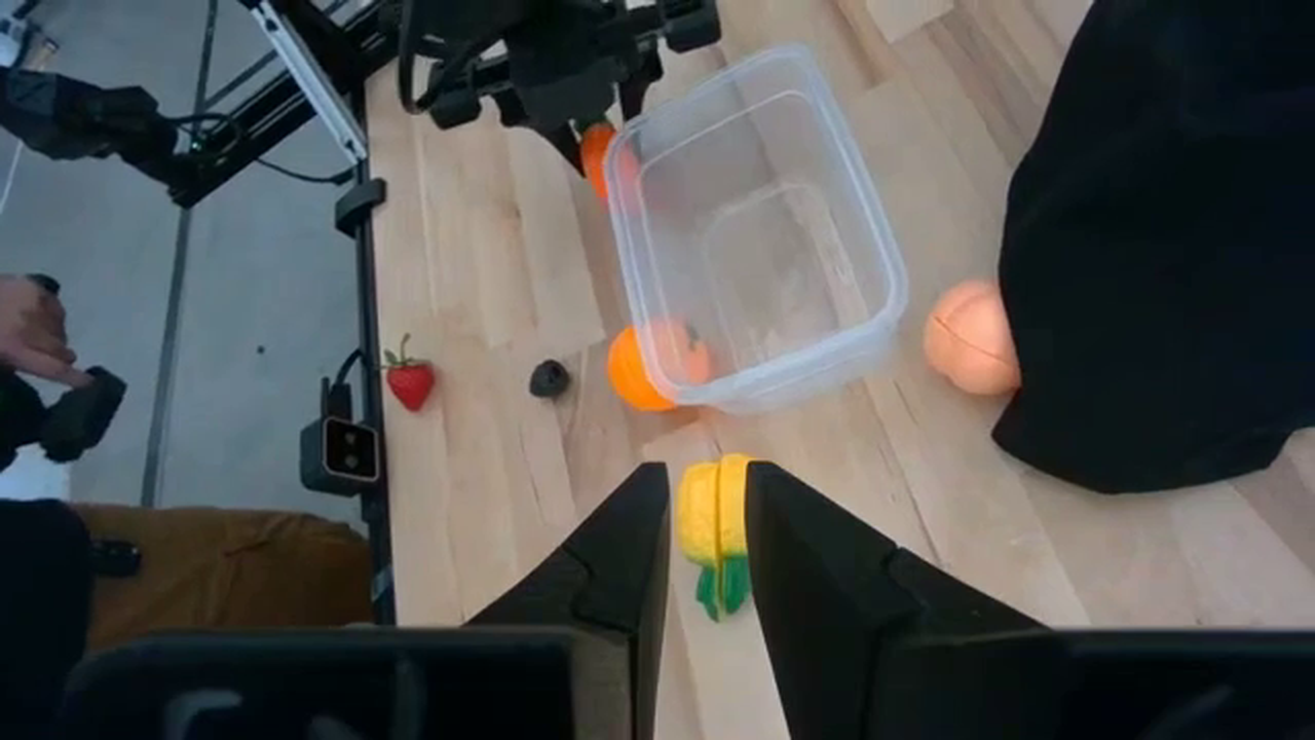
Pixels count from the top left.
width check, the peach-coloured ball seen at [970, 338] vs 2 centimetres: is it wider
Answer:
Yes.
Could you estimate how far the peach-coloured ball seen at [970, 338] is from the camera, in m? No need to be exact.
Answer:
Around 0.29 metres.
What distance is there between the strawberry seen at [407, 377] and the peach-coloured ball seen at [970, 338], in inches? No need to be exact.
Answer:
Best guess: 15 inches.
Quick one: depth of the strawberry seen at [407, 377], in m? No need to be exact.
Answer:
Somewhere near 0.48 metres.
